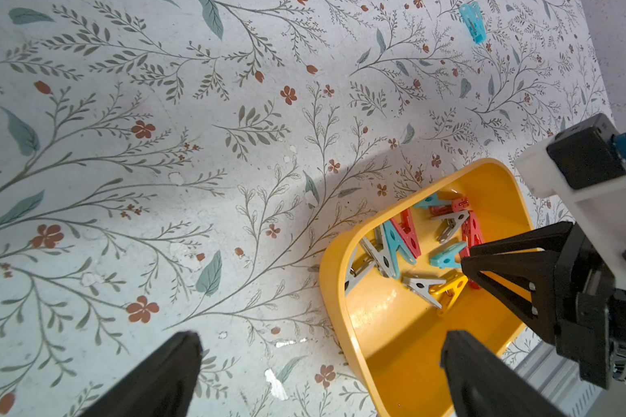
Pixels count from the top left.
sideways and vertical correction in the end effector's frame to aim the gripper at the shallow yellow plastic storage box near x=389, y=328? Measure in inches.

right: 2.3 inches and down: 6.1 inches

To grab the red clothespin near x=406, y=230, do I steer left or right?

right

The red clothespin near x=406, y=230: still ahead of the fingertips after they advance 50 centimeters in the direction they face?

no

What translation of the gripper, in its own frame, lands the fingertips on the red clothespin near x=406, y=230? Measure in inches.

right: 3.1 inches, down: 3.3 inches and forward: 7.3 inches

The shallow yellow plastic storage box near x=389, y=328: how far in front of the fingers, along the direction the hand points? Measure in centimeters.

about 12.7 centimeters

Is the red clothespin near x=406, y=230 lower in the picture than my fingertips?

no

